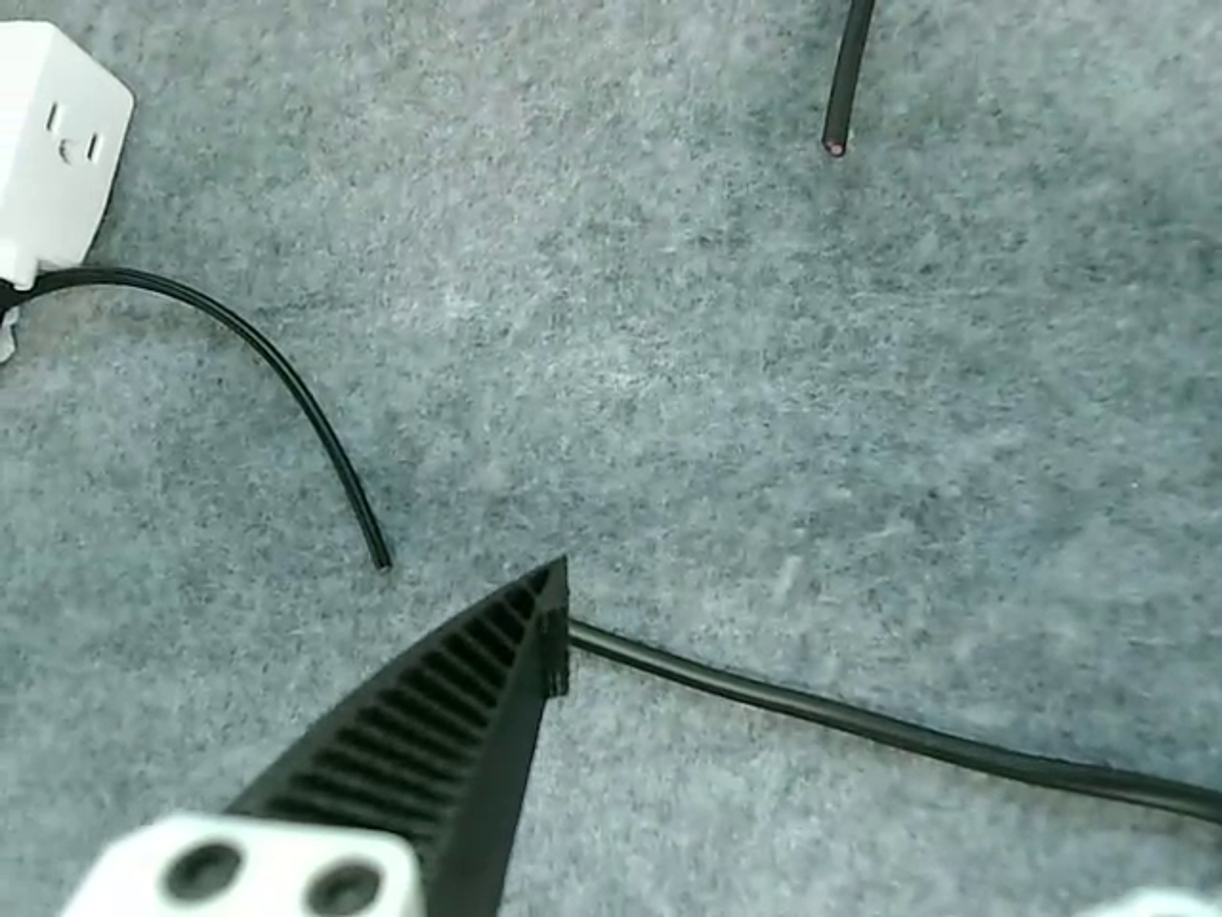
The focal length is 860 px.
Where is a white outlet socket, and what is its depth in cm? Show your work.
Position in the image: (65, 113)
Endpoints: (66, 39), (66, 266)
Size in the image = 266 - 39 = 227 px
Physical size ~ 4.9 cm
Distance from the camera = focal length * physical size / size in the image = 860 * 4.9 / 227 = 18.6 cm
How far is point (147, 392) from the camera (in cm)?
20.3
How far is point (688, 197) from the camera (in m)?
0.183
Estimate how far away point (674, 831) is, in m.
0.169
